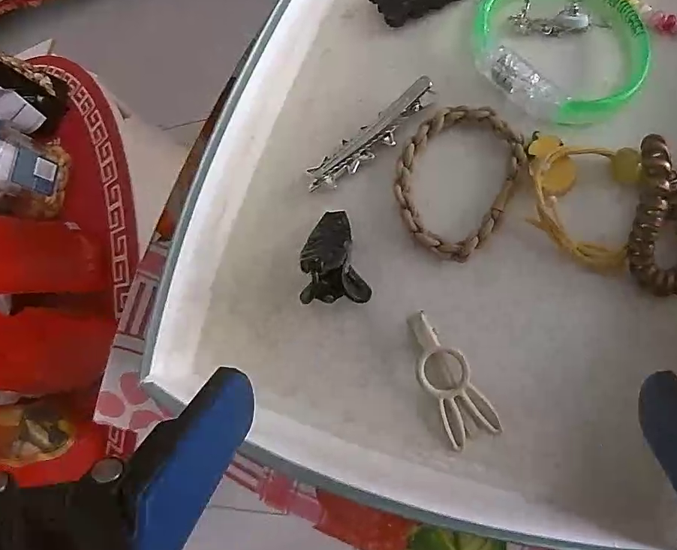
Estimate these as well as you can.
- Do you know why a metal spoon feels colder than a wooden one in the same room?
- Metal conducts heat away from your hand faster than wood does, so it feels colder even at the same temperature.
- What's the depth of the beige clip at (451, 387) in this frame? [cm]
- 16.6 centimetres
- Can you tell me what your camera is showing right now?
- A white tray holding hair clips, bracelets and other small accessories sits between my blue-tipped gripper fingers, with a red patterned surface and more items off to the left.
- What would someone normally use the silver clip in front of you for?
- Holding hair in place
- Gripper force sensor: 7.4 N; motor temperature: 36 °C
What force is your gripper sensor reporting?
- My gripper sensor is reporting a force of 7.4 N.
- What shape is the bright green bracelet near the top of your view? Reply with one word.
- Round
